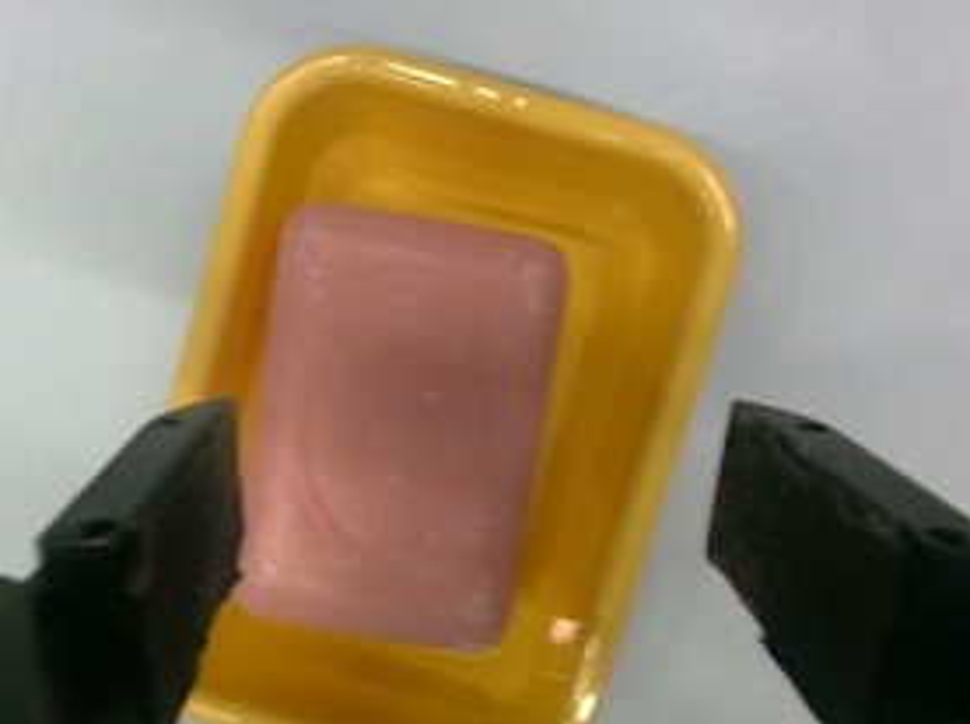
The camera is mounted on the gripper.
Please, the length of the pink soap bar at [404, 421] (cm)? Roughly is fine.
~7 cm

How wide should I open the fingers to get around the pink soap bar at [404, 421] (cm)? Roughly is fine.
~5 cm

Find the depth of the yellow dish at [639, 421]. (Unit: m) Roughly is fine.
~0.14 m

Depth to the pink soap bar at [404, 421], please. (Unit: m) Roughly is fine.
~0.13 m

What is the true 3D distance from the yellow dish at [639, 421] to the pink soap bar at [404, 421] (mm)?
~45 mm

